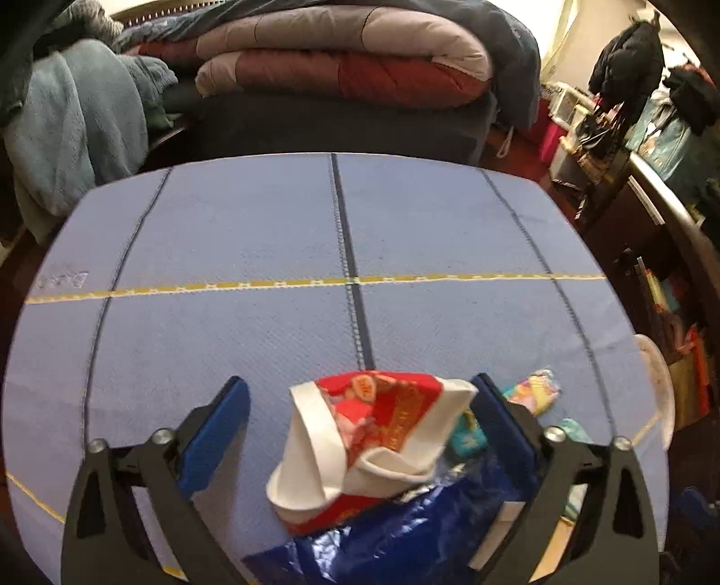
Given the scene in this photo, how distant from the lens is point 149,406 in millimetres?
100

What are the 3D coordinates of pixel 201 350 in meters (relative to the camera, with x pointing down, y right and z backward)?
(0.027, -0.082, -0.122)

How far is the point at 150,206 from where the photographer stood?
176mm

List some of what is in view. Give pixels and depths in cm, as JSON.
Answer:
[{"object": "red-and-white carton", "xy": [369, 443], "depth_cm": 7.9}]

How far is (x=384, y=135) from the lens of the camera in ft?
1.170

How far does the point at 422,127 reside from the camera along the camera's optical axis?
33.4 cm

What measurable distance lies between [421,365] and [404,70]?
36.5 centimetres

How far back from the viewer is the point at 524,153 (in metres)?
1.704

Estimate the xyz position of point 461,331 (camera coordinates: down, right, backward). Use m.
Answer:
(0.019, 0.057, -0.149)

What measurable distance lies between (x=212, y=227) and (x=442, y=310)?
0.531ft

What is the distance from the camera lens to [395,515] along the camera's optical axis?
8.5cm

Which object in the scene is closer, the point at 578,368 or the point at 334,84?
the point at 578,368

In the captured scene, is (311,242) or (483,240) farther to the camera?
(483,240)

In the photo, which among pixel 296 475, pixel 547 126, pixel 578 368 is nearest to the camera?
pixel 296 475

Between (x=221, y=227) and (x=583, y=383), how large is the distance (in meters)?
0.274

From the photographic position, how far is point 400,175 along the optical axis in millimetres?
230

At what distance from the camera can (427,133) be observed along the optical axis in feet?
1.106
